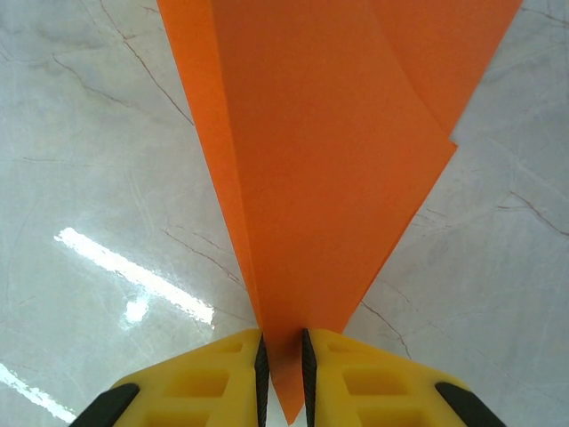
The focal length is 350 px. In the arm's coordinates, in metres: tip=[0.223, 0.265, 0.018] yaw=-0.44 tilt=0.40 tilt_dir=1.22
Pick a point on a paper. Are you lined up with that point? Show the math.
Paper: at (329, 160)
Where the gripper would land: (286, 333)
Offset right in the picture ≈ 0.012 m
Offset up in the picture ≈ 0.049 m
Picture right, in the arm's axes = (cos(yaw), sin(yaw)) = (cos(-0.44), sin(-0.44)) = (0.905, -0.426)
Picture up, in the arm's axes = (-sin(yaw), cos(yaw)) = (0.426, 0.905)
Move = offset right * picture right + offset up * picture up = 0.012 * (0.905, -0.426) + 0.049 * (0.426, 0.905) = (0.032, 0.039) m
Target = tip + move = (0.223, 0.265) + (0.032, 0.039) = (0.255, 0.304) m
Distance to move = sqrt(0.032^2 + 0.039^2) = 0.050 m
Lined up (within 0.02 m)? 0.050 >= 0.02, so no
